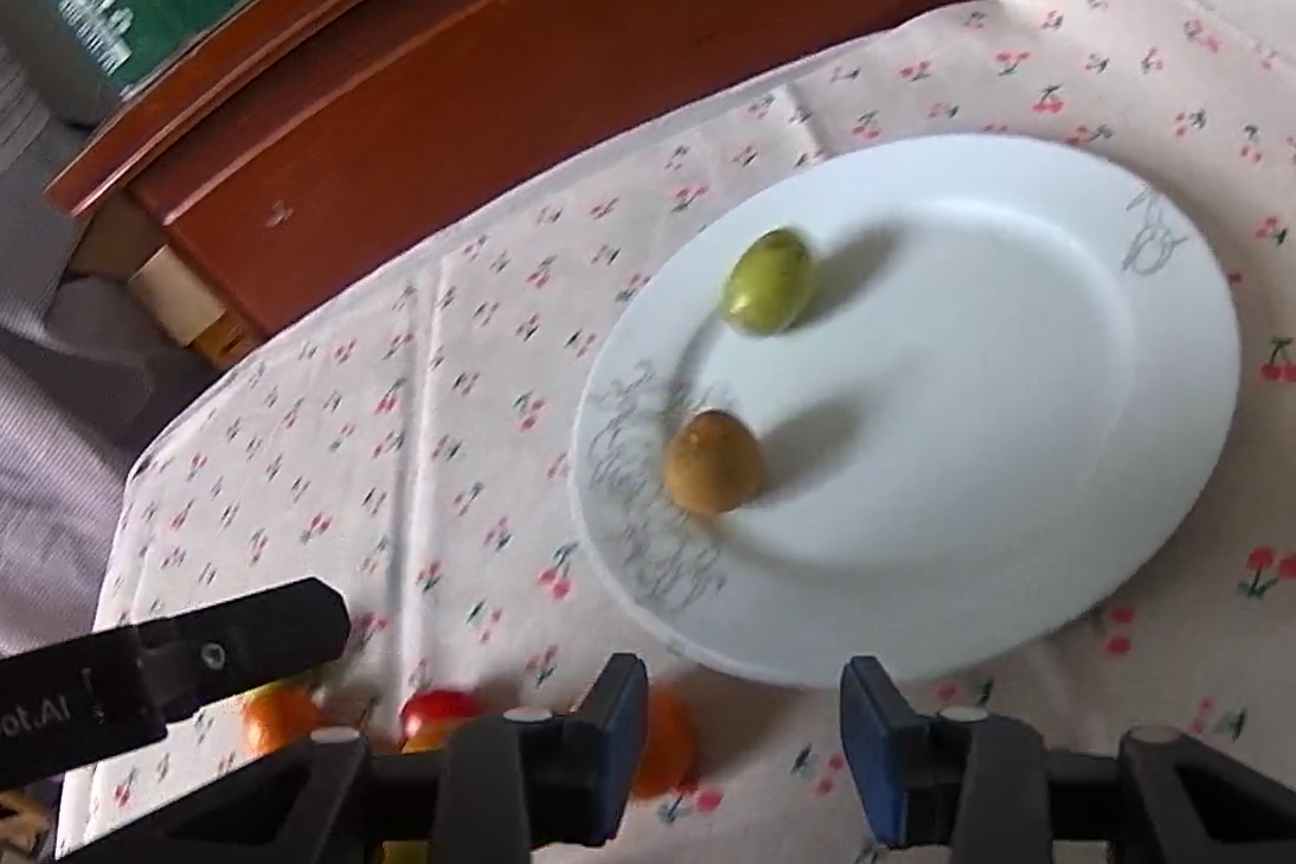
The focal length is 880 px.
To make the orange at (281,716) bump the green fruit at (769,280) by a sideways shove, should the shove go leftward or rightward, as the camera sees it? rightward
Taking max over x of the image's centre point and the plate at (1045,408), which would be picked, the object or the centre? the object
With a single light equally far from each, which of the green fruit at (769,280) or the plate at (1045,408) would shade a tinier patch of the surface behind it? the green fruit
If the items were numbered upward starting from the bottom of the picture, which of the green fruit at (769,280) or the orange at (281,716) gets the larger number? the green fruit
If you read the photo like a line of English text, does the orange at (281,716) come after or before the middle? before
